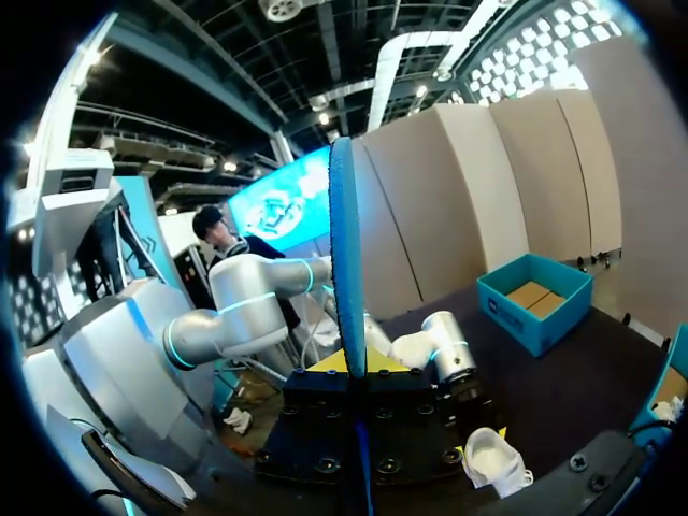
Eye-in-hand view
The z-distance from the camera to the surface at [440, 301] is 3.3 feet.
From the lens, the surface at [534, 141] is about 4.6 feet away.
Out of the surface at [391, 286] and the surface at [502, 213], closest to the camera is the surface at [502, 213].
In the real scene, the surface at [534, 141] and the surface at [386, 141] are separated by 4.8 feet, point to point.
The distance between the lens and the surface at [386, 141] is 5.6 feet.
